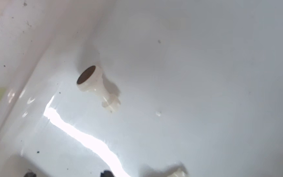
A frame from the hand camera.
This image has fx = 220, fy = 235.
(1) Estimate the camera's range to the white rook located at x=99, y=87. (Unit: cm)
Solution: 14.5 cm
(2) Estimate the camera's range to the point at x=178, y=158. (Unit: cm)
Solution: 16.9 cm
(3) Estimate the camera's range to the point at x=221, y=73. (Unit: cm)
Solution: 15.5 cm
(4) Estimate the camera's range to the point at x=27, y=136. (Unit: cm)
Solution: 14.7 cm
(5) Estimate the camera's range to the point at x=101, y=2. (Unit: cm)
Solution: 12.6 cm
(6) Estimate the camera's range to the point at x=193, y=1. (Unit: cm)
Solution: 13.8 cm
